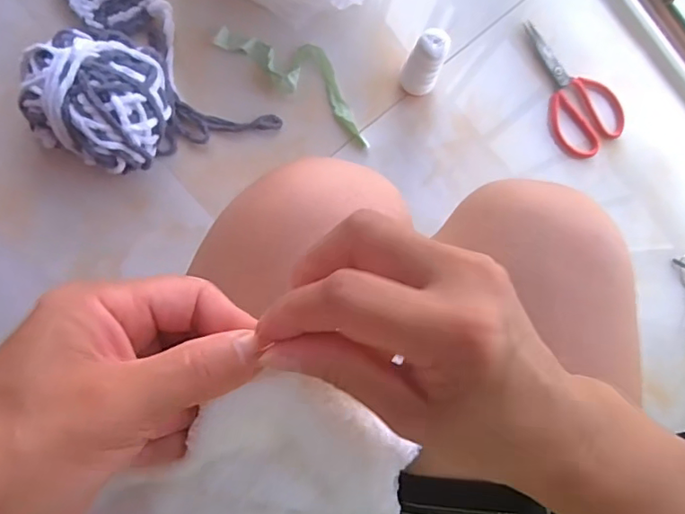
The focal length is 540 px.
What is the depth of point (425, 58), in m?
0.608
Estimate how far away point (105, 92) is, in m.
0.537
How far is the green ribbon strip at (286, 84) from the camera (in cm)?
65.0
